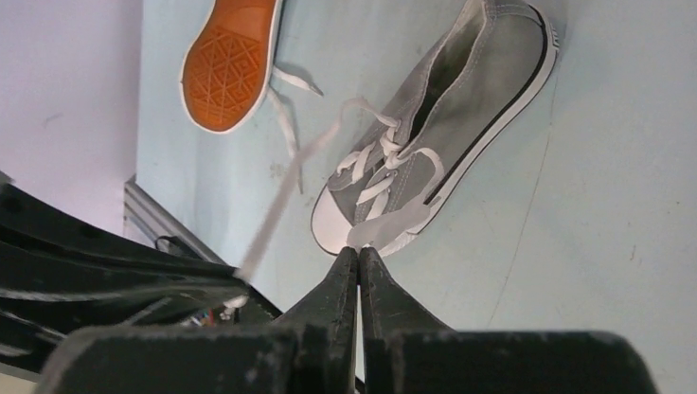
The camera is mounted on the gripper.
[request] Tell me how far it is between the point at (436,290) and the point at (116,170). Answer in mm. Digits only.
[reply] 683
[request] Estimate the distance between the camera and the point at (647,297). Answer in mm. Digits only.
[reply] 240
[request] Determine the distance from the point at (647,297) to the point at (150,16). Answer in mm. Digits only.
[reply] 730
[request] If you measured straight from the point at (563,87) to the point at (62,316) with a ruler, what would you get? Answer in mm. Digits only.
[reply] 309
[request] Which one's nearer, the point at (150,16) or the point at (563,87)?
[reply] point at (563,87)
